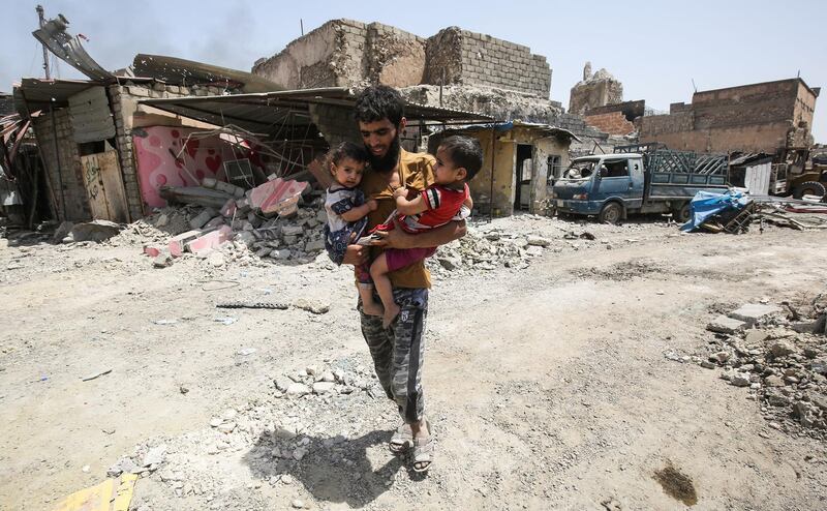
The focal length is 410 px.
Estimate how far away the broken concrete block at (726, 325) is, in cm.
362.7
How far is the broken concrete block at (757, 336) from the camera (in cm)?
326.4
